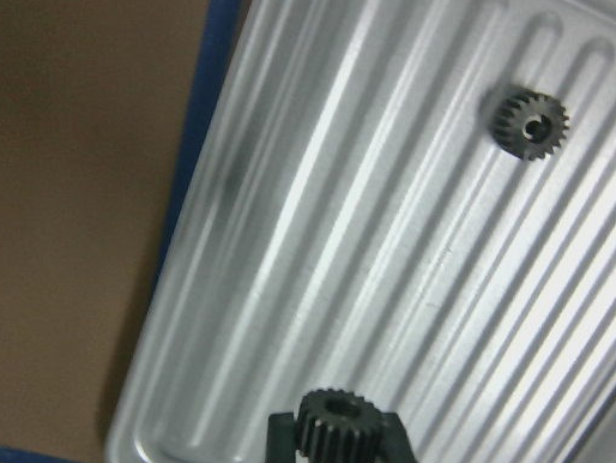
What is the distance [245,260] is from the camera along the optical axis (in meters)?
0.21

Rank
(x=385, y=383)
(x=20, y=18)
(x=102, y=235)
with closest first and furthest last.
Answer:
(x=20, y=18) < (x=102, y=235) < (x=385, y=383)

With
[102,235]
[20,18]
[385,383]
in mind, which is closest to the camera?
[20,18]

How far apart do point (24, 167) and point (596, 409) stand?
243 mm

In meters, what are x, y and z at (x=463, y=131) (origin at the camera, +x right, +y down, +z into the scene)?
(0.053, -0.034, 0.194)

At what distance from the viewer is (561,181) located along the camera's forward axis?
0.659ft

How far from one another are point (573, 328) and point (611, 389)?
0.115 ft

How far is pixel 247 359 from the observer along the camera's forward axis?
8.63 inches

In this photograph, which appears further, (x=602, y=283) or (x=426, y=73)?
(x=602, y=283)

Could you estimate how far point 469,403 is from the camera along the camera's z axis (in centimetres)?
22.9

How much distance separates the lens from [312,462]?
127 mm

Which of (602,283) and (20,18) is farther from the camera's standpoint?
(602,283)

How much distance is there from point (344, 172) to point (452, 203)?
41 millimetres

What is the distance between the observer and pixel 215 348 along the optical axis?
21.7 cm

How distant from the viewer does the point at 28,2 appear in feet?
0.59

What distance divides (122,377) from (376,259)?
0.371 ft

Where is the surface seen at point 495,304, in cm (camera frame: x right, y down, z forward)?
(7.2, 2.8, 21.5)

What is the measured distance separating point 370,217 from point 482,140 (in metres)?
0.05

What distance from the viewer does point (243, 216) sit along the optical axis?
20.1cm

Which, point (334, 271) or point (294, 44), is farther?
point (334, 271)

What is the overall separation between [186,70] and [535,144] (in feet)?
0.39

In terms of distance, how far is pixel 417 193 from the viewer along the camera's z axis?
0.20m

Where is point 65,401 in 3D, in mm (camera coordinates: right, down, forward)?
(-100, 70, 226)
